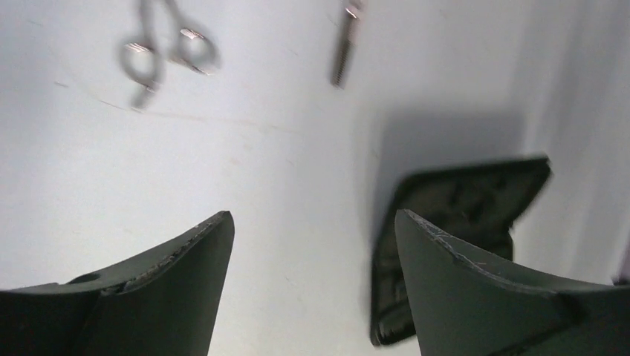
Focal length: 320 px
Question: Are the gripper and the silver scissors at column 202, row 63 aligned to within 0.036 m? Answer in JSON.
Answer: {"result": false}

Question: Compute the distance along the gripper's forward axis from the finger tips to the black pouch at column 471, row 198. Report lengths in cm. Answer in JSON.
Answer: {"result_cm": 11.6}

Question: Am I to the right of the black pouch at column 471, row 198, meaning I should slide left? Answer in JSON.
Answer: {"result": false}

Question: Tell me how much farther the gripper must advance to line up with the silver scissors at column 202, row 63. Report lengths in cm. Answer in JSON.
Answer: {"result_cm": 12.9}

